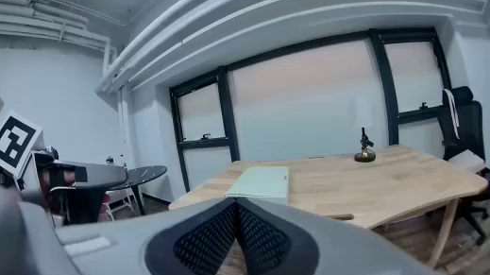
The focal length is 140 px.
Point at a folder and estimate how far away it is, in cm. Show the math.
Location: (260, 181)
Edge pixels: (232, 185), (288, 185)
Size in the image = 288 − 232 = 56 px
True size ≈ 23.8 cm
Distance from the camera = focal length × true size / size in the image = 140 × 23.8 / 56 = 59.5 cm
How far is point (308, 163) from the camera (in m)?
0.857
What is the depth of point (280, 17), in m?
1.010
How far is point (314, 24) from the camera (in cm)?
90.7
